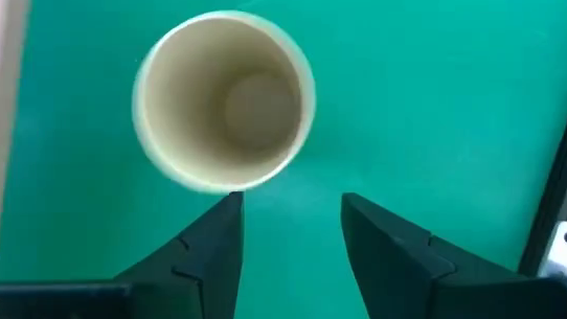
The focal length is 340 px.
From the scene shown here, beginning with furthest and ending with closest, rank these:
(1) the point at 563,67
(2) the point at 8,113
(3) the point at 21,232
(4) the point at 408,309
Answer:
1. (3) the point at 21,232
2. (1) the point at 563,67
3. (2) the point at 8,113
4. (4) the point at 408,309

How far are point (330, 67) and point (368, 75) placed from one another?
3.1cm

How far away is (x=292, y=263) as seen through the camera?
0.288 m

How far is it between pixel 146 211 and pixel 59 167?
0.292ft

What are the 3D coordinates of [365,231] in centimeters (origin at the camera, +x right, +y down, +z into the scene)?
(2.1, 1.9, 9.1)

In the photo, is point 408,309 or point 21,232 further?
point 21,232

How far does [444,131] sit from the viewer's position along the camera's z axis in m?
0.269

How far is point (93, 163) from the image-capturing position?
290mm

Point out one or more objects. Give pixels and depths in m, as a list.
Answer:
- upright beige cup (224,99): 0.269 m

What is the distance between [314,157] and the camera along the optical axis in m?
0.277

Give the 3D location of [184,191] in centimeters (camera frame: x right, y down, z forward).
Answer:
(-8.5, 2.8, 28.9)

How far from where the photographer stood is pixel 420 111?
0.880 feet

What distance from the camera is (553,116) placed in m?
0.263

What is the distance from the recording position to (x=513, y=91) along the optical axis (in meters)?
0.262

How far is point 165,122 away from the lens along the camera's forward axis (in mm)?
162

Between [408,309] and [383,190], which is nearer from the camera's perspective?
[408,309]

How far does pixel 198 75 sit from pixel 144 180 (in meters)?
0.136

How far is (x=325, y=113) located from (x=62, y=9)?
0.240 meters
